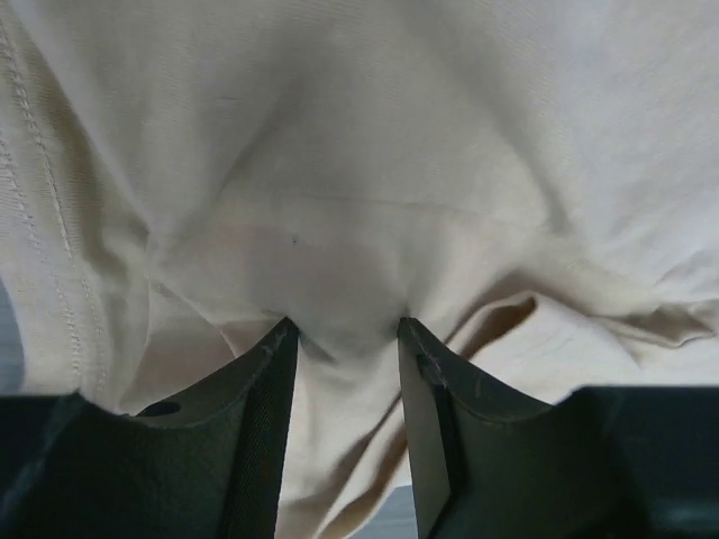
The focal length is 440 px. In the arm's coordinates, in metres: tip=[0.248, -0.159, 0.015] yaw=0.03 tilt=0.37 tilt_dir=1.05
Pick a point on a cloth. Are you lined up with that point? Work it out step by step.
Cloth: at (485, 168)
Where the gripper would land: (349, 323)
Offset right in the image ~ 0.041 m
Offset up in the image ~ 0.052 m
Image right, in the arm's axes = (cos(yaw), sin(yaw)) = (cos(0.03), sin(0.03)) = (1.000, 0.030)
Image up, in the arm's axes = (-sin(yaw), cos(yaw)) = (-0.030, 1.000)
Move = offset right * image right + offset up * image up = 0.041 * (1.000, 0.030) + 0.052 * (-0.030, 1.000) = (0.039, 0.053) m
New position = tip + move = (0.248, -0.159) + (0.039, 0.053) = (0.287, -0.106) m
Distance to move = sqrt(0.039**2 + 0.053**2) = 0.066 m
Lined up (within 0.02 m)? 0.066 >= 0.02, so no
